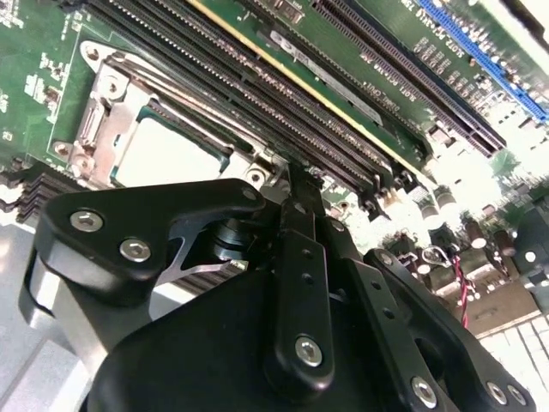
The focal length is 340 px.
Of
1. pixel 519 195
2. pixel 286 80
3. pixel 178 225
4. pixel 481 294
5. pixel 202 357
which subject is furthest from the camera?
pixel 481 294

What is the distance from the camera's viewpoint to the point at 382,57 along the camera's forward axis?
112 millimetres

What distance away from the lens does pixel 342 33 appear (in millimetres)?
118

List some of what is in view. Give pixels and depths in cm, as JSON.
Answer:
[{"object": "cpu cover", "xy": [107, 99], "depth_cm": 13.9}]

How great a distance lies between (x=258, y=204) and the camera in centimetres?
11.3

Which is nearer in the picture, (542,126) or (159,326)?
(159,326)

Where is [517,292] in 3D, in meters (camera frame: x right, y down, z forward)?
(0.115, 0.041, 0.157)

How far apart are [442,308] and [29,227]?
216 millimetres

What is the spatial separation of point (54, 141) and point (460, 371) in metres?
0.186

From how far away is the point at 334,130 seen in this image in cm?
14.0

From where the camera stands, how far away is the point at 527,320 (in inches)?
5.85

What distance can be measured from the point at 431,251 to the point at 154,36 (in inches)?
6.22

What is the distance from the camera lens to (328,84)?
0.110 m

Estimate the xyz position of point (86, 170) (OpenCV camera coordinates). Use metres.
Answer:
(-0.091, -0.016, 0.164)

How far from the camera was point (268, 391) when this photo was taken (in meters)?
0.060

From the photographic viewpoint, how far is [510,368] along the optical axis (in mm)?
147

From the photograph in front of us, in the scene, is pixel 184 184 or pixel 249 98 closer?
pixel 184 184

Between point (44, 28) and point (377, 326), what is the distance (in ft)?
0.510
